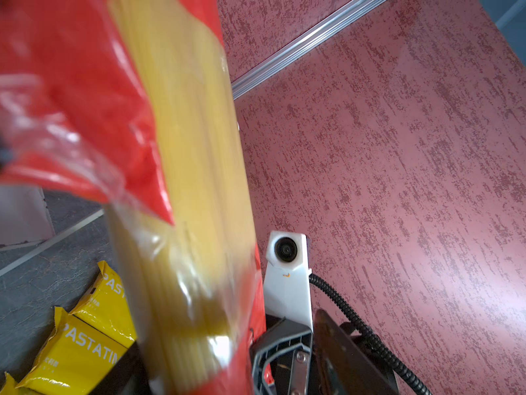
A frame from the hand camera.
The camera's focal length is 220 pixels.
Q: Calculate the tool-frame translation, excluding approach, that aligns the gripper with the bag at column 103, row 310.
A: Shift 8.8 in left and 9.0 in down.
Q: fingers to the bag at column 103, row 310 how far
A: It measures 14.4 in.
